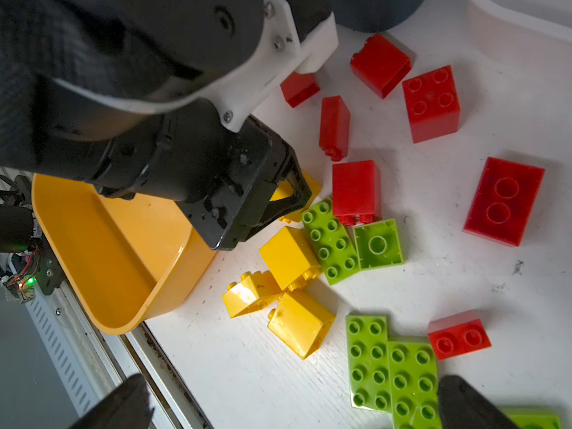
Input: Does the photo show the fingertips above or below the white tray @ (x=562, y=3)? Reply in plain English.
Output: The fingertips appear below the white tray @ (x=562, y=3) in the photo.
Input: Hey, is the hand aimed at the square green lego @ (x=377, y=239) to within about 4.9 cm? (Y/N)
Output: N
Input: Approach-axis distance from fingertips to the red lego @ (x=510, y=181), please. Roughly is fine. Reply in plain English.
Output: The along-axis distance from the fingertips to the red lego @ (x=510, y=181) works out to 13 cm.
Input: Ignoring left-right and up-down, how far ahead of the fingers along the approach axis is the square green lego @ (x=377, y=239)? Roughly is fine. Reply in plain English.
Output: Ignoring sideways offset, the square green lego @ (x=377, y=239) is ahead of the fingertips along the gripper's pointing direction by 14 cm.
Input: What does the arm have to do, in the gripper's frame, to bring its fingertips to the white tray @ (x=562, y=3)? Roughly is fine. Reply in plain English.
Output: My fingers reach the white tray once I move 19 cm to the right, 12 cm up and 19 cm forward.
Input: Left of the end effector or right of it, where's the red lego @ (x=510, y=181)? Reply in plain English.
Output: Compared with the jaws, the red lego @ (x=510, y=181) is off to the right.
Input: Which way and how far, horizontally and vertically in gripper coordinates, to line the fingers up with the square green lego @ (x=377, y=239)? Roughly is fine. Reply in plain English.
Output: Aligning the claw with the square green lego @ (x=377, y=239) in the gripper frame takes 7 cm to the right and 3 cm down.
